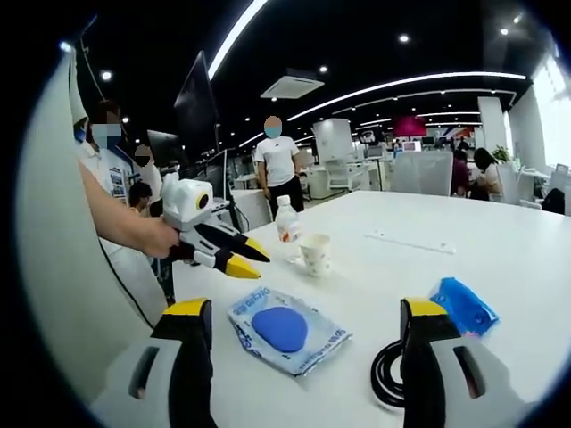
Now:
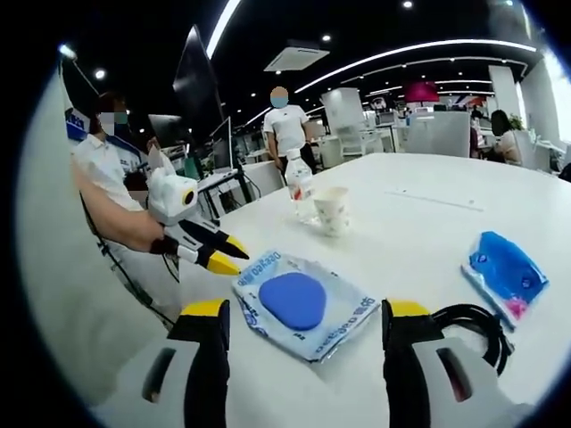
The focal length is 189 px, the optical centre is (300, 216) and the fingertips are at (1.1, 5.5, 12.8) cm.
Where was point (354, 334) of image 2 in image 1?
[328, 356]
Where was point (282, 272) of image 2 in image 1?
[271, 305]
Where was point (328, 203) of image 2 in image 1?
[312, 250]
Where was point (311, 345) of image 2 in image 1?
[296, 363]
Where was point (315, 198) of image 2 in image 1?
[301, 243]
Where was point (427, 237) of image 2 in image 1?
[397, 280]
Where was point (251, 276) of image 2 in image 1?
[245, 307]
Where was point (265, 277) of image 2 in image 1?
[257, 309]
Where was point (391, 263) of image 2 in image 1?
[362, 302]
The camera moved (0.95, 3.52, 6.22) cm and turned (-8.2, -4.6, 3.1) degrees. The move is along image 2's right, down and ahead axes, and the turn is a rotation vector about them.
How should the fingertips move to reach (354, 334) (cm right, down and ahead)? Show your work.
In image 1: (328, 356)
Lens distortion: too large to triangulate
Depth by eye ≈ 17.7 cm
Right of the camera ≈ 6.0 cm
Down from the camera ≈ 13.2 cm
From the fingertips = (right, down, depth) - fingertips = (6.0, 13.2, 17.7) - (1.1, 5.5, 12.8) = (4.9, 7.7, 4.9) cm
Between the fingers? no
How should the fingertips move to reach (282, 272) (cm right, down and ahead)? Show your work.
In image 1: (271, 305)
Lens distortion: small
Without the rotation = (271, 305) rotated by (8.2, 4.6, -3.1) degrees = (291, 274)
Disparity in x = 291 - 282 = 9 px, too small to triangulate
Depth by eye ≈ 30.5 cm
Right of the camera ≈ -3.1 cm
Down from the camera ≈ 9.3 cm
From the fingertips = (right, down, depth) - fingertips = (-3.1, 9.3, 30.5) - (1.1, 5.5, 12.8) = (-4.2, 3.8, 17.7) cm
Between the fingers? no
